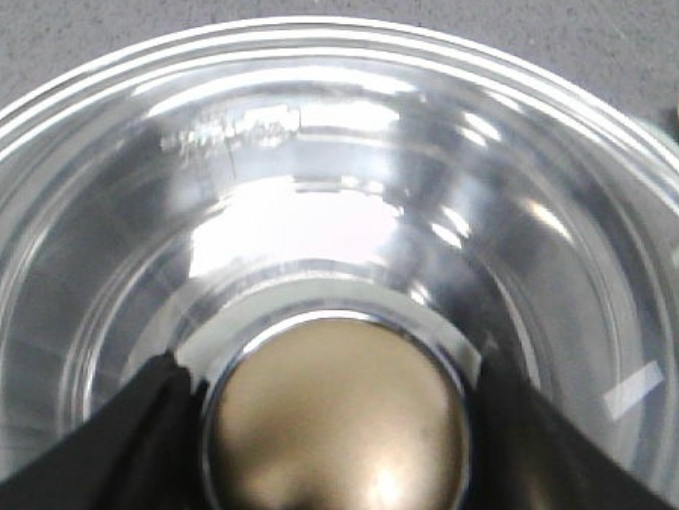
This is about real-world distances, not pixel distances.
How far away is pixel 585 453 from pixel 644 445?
178 millimetres

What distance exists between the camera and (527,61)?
1.510ft

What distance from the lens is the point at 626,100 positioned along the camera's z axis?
447 millimetres

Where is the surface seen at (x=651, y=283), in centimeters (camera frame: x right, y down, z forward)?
(9.8, 0.9, 23.5)

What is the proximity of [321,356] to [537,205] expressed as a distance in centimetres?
12.9

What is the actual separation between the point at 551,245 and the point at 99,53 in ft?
1.09

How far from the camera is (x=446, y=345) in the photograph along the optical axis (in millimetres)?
118

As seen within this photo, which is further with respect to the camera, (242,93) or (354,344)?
(242,93)

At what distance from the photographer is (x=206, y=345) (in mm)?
120

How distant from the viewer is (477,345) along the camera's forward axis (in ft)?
0.82

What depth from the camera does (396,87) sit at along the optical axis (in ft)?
0.65

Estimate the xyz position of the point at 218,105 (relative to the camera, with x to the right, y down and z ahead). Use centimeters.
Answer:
(-3.2, -4.0, 19.9)

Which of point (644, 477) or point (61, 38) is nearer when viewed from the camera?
point (644, 477)

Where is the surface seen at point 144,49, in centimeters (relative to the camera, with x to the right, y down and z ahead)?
(-5.0, -5.3, 19.2)

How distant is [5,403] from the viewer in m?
0.22

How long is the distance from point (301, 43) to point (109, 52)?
30.2 cm

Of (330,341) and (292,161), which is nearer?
(330,341)

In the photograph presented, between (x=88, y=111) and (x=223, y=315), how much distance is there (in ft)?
0.29

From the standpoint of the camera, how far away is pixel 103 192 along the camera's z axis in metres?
0.21

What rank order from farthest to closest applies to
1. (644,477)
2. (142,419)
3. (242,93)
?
(644,477), (242,93), (142,419)

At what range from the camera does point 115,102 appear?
189 millimetres

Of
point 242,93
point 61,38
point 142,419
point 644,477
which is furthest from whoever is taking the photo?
point 61,38

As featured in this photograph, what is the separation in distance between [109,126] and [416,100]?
8.1 cm
